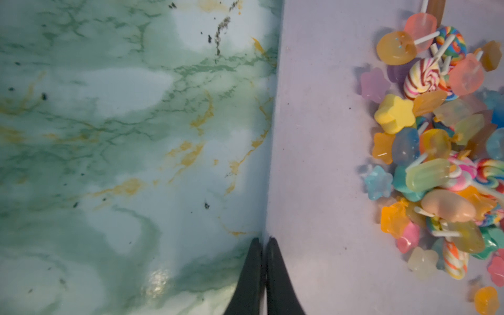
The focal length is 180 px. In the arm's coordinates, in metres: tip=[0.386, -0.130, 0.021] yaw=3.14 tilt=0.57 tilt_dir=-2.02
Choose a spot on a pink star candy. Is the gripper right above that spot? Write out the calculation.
Pink star candy: pixel (375, 85)
Spot straight below the gripper: (260, 247)
Offset right in the image ≈ 0.080 m
Offset up in the image ≈ 0.090 m
Image right, in the arm's axes = (cos(yaw), sin(yaw)) = (cos(3.14), sin(3.14)) = (-1.000, 0.002)
Image up, in the arm's axes = (-sin(yaw), cos(yaw)) = (-0.002, -1.000)
Move = offset right × image right + offset up × image up = 0.080 × (-1.000, 0.002) + 0.090 × (-0.002, -1.000) = (-0.080, -0.090) m
New position = tip + move = (0.386, -0.130) + (-0.080, -0.090) = (0.306, -0.220) m
Length of the move = √((-0.080)² + (-0.090)²) = 0.120 m
Lined up (within 0.02 m)? 0.120 ≥ 0.02, so no
